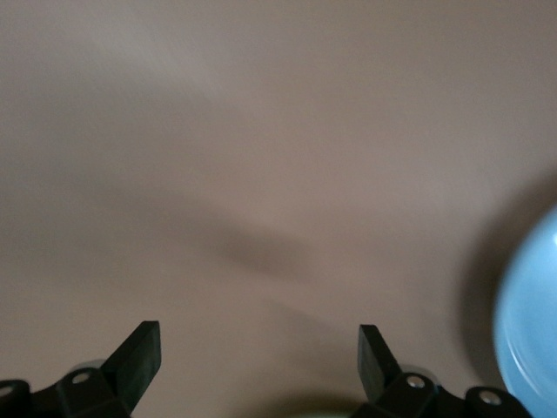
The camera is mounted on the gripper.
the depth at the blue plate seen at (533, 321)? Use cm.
~22.0 cm.
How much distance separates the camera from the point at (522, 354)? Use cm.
~22.2 cm.
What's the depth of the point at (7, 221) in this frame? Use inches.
~9.6 in.
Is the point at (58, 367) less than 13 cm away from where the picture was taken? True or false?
False.
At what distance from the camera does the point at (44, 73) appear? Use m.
~0.221 m.
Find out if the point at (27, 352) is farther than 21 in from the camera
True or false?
False.
